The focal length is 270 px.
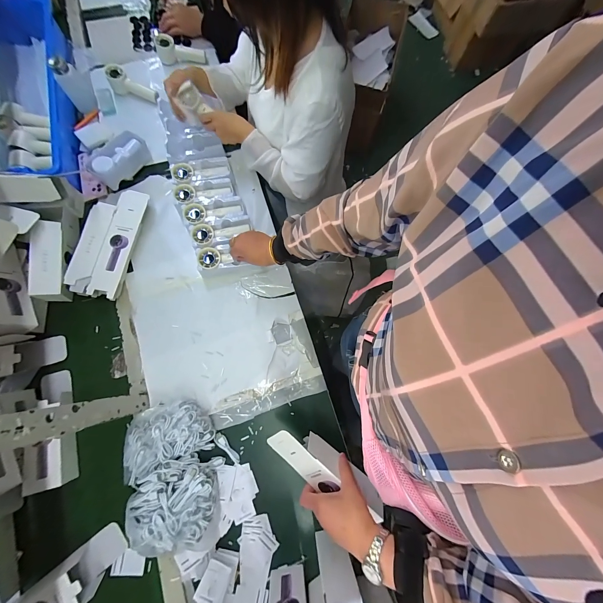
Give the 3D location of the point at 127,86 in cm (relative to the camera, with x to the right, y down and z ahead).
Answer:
(-54.0, -66.9, 82.7)

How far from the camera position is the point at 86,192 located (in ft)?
2.466

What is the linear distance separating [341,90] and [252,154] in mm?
279

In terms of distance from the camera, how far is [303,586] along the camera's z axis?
0.516m

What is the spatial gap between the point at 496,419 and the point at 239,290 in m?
0.614

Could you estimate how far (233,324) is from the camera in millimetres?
680

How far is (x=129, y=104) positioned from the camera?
0.838 meters

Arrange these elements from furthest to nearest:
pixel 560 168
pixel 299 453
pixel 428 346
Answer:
pixel 299 453 → pixel 428 346 → pixel 560 168

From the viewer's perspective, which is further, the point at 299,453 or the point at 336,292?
the point at 336,292

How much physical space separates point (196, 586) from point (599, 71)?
0.874 m

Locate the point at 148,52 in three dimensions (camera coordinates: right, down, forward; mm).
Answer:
(-521, -848, 905)

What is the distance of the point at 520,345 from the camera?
0.506ft

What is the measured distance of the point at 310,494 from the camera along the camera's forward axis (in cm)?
45.9

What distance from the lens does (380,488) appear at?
42.1 cm

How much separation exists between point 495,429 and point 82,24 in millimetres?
1553

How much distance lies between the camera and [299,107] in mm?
558

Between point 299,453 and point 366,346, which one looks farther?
point 299,453

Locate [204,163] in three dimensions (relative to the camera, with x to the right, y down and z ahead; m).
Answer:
(-0.271, -0.389, 0.748)

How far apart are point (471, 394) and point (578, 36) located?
19.4cm

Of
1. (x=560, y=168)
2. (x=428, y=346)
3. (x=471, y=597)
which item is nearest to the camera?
(x=560, y=168)

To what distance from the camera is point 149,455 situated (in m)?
0.553

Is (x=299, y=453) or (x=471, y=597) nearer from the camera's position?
(x=471, y=597)

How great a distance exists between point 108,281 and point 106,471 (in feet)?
1.518
